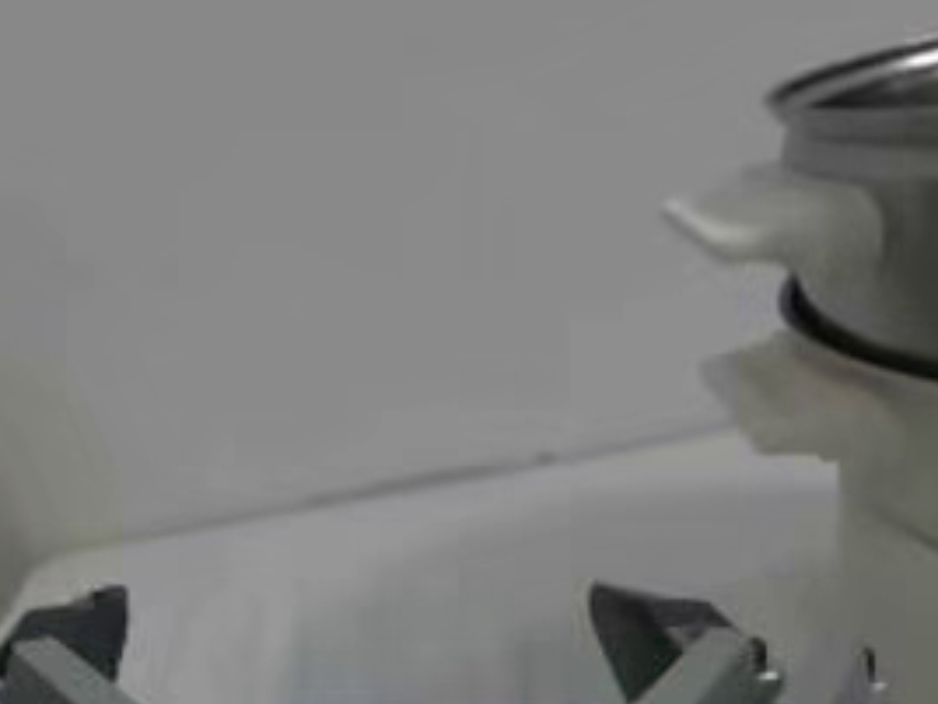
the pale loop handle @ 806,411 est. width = 3 centimeters
